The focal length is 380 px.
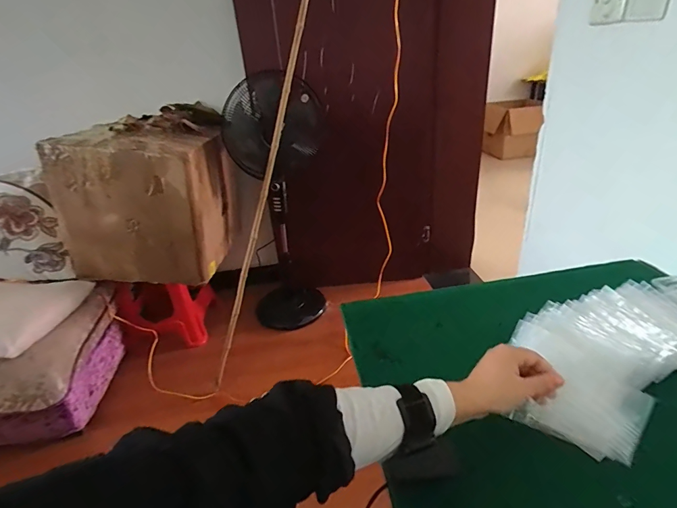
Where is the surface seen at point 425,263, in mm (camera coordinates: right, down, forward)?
(473, 49, 2054)

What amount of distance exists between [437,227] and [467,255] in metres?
0.249

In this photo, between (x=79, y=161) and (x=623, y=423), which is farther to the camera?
(x=79, y=161)

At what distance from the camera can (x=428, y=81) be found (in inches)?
61.67

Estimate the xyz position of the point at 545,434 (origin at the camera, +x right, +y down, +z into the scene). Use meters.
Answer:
(0.244, 0.212, 0.448)

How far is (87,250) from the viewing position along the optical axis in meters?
1.427

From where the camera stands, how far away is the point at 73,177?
127.1cm

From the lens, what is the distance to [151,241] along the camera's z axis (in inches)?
54.39

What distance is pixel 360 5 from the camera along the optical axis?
156.3 cm

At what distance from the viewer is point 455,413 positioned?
410 millimetres

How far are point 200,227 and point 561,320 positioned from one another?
1.195 meters

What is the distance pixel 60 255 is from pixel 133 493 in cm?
138.0

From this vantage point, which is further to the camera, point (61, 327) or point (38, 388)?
point (61, 327)

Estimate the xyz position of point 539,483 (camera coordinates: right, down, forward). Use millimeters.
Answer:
(225, 257, 425)

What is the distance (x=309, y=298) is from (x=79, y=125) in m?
1.182

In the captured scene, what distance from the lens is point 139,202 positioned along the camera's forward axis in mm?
1306

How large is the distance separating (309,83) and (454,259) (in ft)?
3.787

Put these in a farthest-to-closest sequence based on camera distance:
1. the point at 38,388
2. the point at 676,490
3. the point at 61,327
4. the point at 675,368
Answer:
the point at 61,327, the point at 38,388, the point at 675,368, the point at 676,490

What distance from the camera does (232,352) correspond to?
1.697 meters

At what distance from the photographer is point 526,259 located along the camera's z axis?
3.676 feet

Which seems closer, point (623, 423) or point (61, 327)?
point (623, 423)

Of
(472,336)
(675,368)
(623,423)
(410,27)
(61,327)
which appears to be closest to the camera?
(623,423)

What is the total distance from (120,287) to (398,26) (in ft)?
5.124
